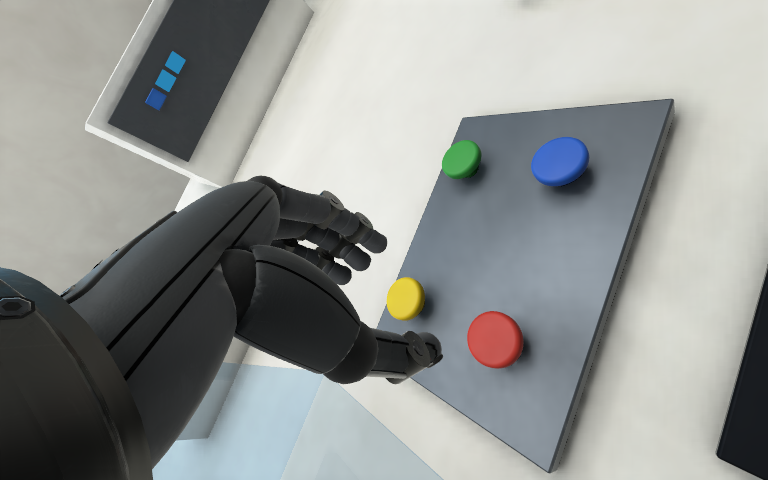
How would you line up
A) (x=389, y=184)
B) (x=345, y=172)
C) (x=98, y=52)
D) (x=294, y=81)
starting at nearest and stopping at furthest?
(x=389, y=184), (x=345, y=172), (x=294, y=81), (x=98, y=52)

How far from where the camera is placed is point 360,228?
162 millimetres

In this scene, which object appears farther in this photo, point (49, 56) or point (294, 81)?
point (49, 56)

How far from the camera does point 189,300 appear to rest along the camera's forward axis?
0.062 meters

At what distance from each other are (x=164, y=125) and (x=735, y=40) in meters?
0.970

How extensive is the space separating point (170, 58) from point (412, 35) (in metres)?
0.586

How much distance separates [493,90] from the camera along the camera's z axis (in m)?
0.405

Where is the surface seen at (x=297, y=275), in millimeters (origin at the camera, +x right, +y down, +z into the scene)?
(-21, 9, 80)

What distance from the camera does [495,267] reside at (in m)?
0.302

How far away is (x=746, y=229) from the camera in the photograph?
0.710 feet

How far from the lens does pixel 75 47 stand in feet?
7.237

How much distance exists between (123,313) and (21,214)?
3223 mm

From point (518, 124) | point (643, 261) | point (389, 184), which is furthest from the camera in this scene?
point (389, 184)

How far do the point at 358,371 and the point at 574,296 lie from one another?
223 mm

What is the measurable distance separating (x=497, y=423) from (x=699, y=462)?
0.118 m

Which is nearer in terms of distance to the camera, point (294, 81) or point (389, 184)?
point (389, 184)

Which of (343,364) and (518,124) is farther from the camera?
(518,124)

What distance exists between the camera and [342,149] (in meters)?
0.592

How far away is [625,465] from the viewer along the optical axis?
0.214 meters

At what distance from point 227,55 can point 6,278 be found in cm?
99.3

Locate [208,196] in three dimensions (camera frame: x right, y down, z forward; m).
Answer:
(-0.050, -0.012, 0.093)

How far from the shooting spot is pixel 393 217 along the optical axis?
0.442m

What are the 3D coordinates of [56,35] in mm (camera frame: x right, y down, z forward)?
(-2161, -1350, 2138)
